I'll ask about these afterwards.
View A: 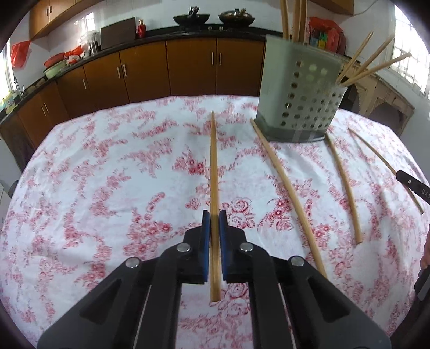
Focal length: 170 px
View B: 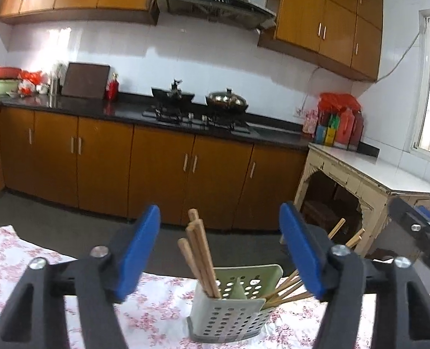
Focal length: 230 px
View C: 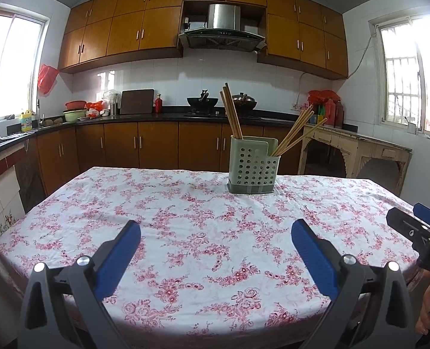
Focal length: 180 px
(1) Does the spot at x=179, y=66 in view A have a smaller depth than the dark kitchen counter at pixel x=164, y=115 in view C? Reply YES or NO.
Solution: YES
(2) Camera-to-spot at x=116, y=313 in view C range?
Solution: about 5.7 inches
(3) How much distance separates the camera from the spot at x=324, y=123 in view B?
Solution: about 75.4 inches
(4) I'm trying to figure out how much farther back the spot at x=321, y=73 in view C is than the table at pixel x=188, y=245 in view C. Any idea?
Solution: about 56.8 inches
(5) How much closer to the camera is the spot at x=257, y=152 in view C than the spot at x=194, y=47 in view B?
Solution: 47.8 inches
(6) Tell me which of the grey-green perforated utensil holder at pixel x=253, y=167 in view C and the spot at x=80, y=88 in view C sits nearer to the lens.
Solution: the grey-green perforated utensil holder at pixel x=253, y=167 in view C
